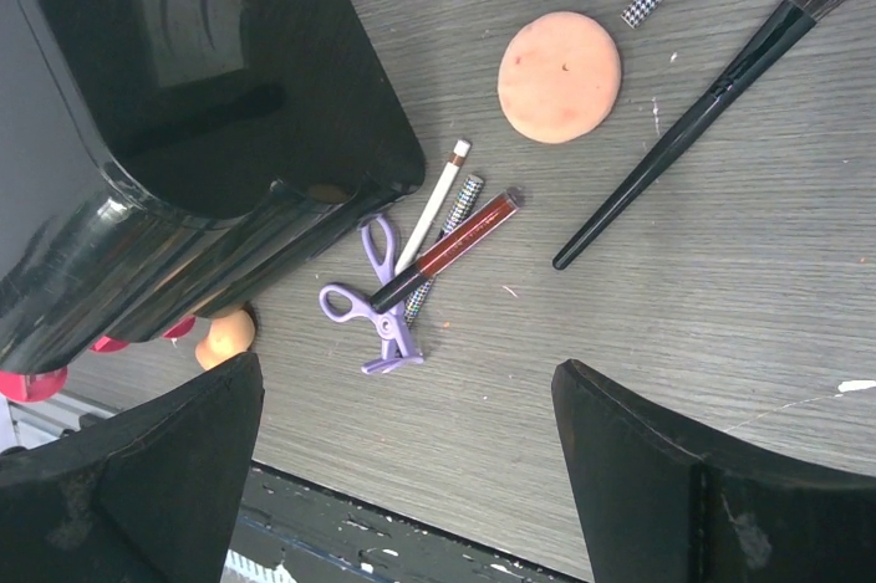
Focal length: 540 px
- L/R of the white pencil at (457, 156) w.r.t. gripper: Right
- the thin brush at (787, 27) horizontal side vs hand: Right
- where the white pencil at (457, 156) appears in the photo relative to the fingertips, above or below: Above
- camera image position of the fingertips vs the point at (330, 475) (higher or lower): Higher
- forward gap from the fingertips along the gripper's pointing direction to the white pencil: 17 cm
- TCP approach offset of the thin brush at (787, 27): 14 cm
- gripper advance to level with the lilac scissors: 12 cm
